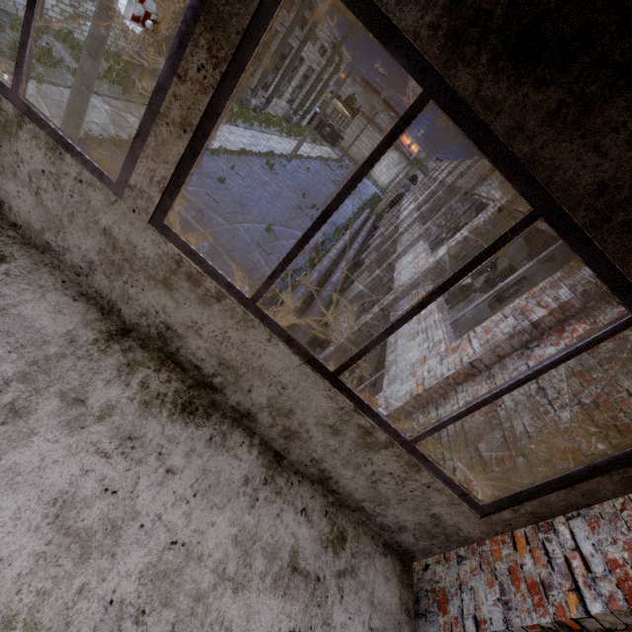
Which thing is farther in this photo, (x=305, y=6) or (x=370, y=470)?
(x=305, y=6)

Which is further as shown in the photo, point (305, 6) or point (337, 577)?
point (305, 6)

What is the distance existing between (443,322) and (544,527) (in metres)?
3.90

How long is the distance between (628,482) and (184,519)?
2579mm

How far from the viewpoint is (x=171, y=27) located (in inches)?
747

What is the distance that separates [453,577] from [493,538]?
0.41m

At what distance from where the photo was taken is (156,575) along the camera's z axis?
1.56m

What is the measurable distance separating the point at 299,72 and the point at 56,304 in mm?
46640

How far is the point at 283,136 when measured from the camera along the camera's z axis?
35375mm

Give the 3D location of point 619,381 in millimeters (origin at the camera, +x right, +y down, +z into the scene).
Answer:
(2299, 497, 2393)

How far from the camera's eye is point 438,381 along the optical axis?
390 cm

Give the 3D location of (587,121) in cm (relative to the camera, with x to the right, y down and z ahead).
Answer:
(106, -76, 124)

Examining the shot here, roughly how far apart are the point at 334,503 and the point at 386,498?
1.39 ft

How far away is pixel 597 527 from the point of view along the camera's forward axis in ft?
6.17

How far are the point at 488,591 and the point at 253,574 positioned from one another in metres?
1.56

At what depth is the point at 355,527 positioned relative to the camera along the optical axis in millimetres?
2512

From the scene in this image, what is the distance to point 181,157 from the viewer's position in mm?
1706

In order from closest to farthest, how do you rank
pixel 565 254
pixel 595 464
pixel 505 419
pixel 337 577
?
pixel 595 464, pixel 337 577, pixel 505 419, pixel 565 254

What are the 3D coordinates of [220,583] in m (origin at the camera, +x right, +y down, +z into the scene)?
(-0.52, 1.44, 1.71)

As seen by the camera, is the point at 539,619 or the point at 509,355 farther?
the point at 509,355

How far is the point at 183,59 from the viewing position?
1.50 meters

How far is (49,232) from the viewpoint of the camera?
84.4 inches

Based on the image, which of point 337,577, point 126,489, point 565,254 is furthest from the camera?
point 565,254
